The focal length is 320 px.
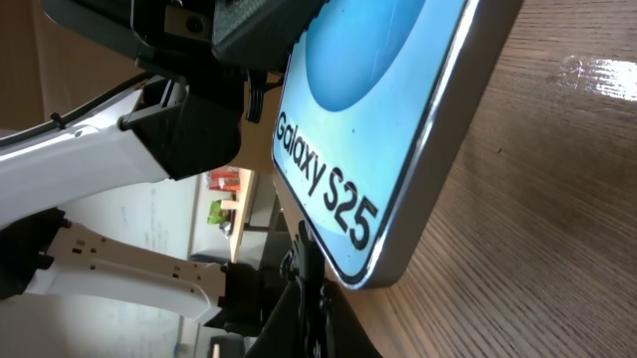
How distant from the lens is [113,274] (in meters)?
0.34

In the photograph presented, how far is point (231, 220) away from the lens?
7.579ft

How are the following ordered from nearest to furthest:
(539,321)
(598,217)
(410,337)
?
(598,217)
(539,321)
(410,337)

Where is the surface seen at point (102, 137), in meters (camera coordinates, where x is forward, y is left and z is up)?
(0.211, 0.141, 0.027)

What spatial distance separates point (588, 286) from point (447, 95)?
0.19 metres

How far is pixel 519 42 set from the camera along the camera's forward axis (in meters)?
0.23

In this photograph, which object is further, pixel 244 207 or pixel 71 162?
pixel 244 207

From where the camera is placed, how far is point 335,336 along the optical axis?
62mm

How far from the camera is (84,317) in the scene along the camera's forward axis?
2622 mm

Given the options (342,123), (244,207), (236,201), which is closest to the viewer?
(342,123)

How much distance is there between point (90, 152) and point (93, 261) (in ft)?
0.56

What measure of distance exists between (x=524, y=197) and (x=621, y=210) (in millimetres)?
52

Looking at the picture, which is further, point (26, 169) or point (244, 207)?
point (244, 207)

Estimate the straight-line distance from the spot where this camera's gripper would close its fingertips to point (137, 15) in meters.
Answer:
0.11

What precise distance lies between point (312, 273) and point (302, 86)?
53 millimetres

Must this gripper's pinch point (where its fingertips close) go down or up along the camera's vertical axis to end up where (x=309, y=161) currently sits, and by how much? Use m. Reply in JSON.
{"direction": "up", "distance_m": 0.039}

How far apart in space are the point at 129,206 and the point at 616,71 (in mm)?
2557

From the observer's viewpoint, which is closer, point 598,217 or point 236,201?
point 598,217

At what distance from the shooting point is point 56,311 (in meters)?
2.55

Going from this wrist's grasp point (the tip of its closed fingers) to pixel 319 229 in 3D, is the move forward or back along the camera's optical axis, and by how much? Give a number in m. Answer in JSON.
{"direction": "back", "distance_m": 0.028}

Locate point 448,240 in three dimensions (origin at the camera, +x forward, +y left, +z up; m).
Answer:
(0.266, -0.110, -0.051)

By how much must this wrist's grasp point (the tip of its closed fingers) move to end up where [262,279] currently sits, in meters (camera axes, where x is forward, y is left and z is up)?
(0.373, 0.077, -0.113)

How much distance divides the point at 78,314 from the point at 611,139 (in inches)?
133.83

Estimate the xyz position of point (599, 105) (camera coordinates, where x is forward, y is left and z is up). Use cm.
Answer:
(17.5, -15.5, 4.0)

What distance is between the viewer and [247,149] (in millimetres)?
895

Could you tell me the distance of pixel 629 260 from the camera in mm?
154

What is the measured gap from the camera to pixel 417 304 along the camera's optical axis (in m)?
0.29
